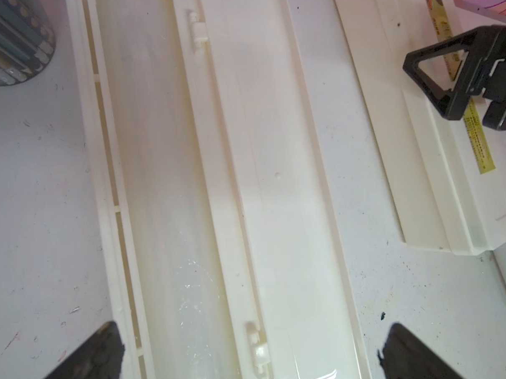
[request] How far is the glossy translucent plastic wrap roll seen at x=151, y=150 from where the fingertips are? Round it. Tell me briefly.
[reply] 14 cm.
